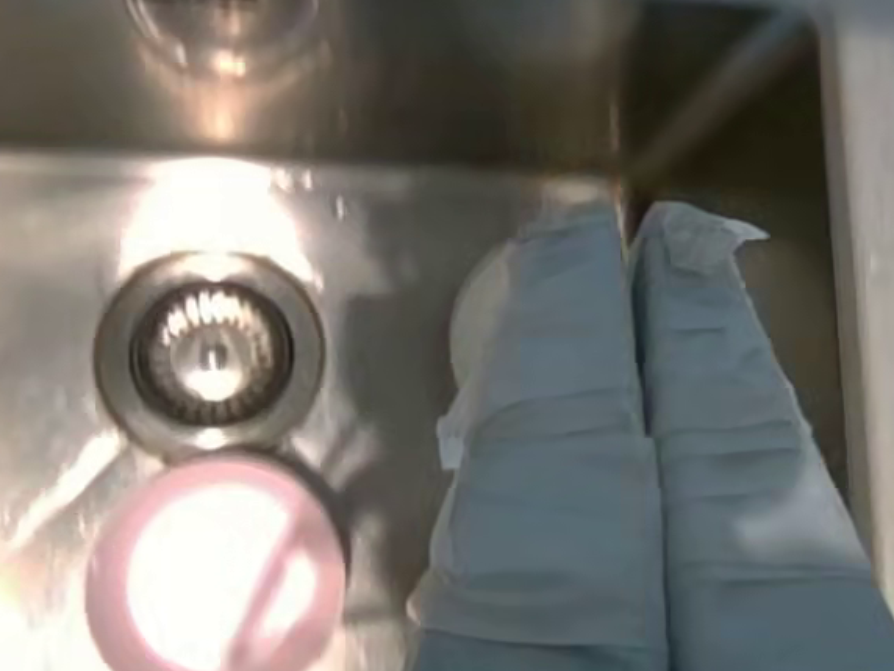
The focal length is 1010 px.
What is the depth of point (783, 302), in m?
0.456
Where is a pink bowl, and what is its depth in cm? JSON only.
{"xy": [216, 579], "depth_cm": 54.4}
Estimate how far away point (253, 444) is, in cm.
56.2
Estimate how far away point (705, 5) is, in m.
0.424
